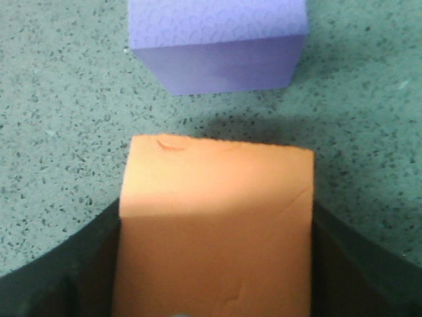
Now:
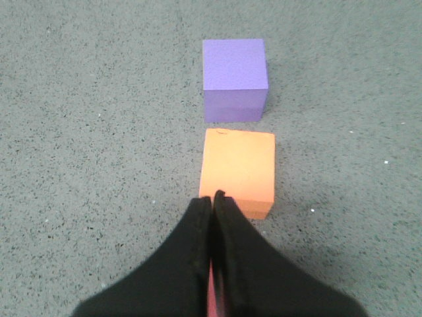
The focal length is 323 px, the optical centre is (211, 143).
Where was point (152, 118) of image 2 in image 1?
[70, 90]
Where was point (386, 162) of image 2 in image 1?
out of view
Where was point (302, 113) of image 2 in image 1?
[388, 60]
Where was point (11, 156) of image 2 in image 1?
out of view
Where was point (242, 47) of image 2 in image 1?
out of view
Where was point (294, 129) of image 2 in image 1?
[366, 101]
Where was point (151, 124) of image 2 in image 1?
[70, 104]
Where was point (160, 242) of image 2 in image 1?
out of view
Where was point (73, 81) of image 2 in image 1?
out of view
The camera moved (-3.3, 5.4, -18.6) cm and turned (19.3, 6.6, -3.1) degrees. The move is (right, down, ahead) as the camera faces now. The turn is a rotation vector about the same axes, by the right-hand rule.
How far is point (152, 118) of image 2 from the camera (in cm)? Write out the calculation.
In image 1: (70, 90)
Lens distortion: small
Without the rotation = (70, 90) rotated by (-19.3, -6.6, 3.1) degrees = (24, 191)
Parallax in x = 24 − 152 = -128 px
Pixels from centre = 24 − 211 = -187 px
Depth = (focal length × move right − pixels from centre × move ahead) ÷ parallax = (323 × (-3.3) − (-187) × (-18.6)) ÷ (-128) = (-1065.9 − 3478.2) ÷ (-128) = -4544.1 ÷ (-128) = 35.5 cm
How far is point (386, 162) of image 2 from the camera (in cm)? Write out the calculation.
In image 1: out of view, so can't triangulate
Depth ≈ 33.1 cm
